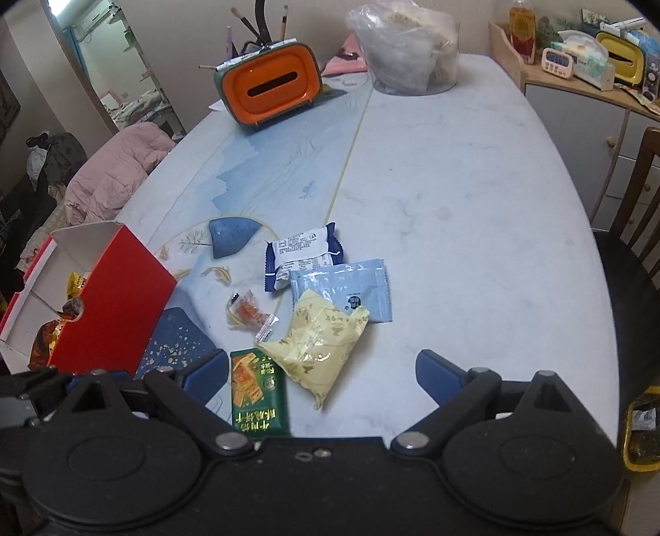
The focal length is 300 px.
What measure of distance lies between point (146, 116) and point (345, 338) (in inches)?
146.78

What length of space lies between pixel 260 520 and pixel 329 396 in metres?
0.20

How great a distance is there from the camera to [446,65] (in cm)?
44.2

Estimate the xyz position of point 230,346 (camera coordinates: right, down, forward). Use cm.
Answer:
(-9.0, 6.4, 28.3)

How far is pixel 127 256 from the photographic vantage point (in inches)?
11.03

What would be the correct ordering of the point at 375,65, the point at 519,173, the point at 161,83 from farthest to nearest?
the point at 161,83 → the point at 375,65 → the point at 519,173

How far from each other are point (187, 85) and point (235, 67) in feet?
2.64

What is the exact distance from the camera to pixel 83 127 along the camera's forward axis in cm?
139.9

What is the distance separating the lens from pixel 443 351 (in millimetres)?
228

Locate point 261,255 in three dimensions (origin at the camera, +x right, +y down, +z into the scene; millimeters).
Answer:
(-70, -29, 343)

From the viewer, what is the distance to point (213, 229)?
15.61 inches

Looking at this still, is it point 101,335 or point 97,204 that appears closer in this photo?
point 101,335

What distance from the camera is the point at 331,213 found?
0.35 metres

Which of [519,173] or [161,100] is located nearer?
[519,173]

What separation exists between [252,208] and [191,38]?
0.97 metres

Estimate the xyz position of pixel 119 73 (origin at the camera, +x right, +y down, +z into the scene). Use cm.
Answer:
(-248.2, -252.7, 246.8)

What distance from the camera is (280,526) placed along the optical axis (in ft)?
0.12

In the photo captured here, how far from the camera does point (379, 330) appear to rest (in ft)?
0.83

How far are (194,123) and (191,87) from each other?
0.19 m

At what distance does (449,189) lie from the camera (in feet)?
1.07

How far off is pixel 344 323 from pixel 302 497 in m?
0.18

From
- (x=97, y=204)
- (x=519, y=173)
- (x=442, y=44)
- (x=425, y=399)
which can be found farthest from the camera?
(x=97, y=204)
